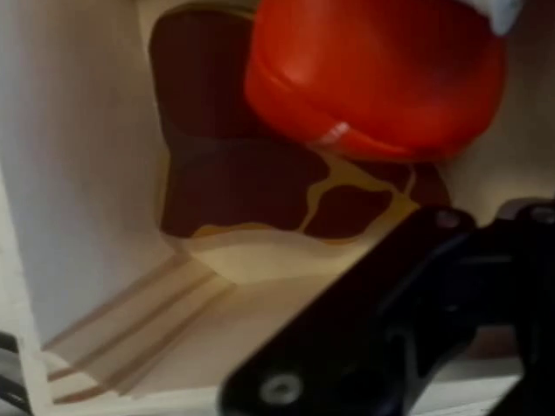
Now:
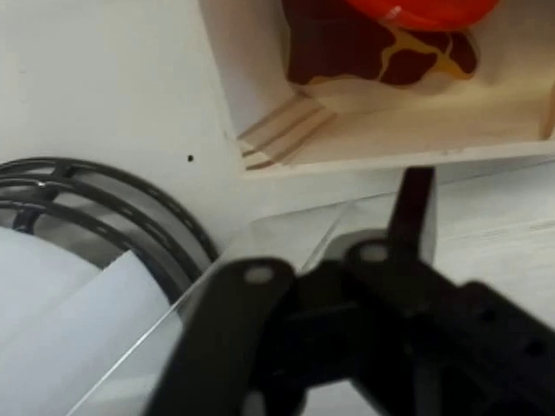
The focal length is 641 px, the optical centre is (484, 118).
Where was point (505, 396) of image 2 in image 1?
on the gripper
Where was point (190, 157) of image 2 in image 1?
hidden
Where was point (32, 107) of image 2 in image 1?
out of view
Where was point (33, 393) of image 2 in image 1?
out of view
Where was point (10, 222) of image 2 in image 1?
out of view
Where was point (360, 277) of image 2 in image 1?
on the gripper
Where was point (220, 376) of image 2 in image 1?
on the gripper
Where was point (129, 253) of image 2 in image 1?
out of view
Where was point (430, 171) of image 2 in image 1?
on the gripper
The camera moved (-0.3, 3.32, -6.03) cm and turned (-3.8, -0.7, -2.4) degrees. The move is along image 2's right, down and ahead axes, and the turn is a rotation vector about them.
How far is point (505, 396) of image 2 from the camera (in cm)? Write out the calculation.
Match in image 1: it moves with the camera, so can't triangulate
Depth by eye ≈ 7.9 cm
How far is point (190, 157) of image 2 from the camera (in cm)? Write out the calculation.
Match in image 1: hidden, so can't triangulate
Depth by eye ≈ 30.2 cm
